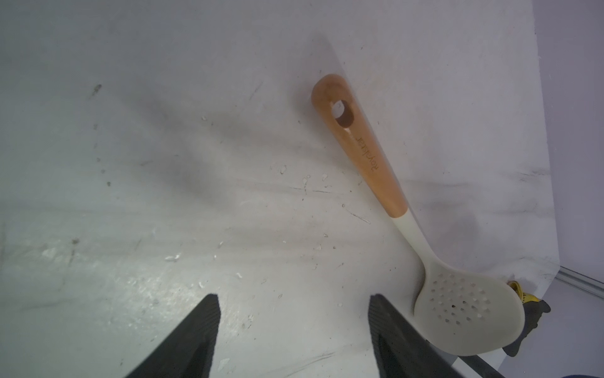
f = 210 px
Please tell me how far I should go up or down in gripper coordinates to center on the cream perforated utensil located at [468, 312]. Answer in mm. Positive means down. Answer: 146
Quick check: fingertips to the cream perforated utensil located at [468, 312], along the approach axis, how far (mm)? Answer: 95
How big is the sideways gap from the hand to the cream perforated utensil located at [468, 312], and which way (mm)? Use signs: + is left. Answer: -199
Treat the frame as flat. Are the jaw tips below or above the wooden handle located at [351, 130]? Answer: below
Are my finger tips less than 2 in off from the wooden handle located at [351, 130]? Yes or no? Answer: no
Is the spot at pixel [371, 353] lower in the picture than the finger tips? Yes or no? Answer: yes
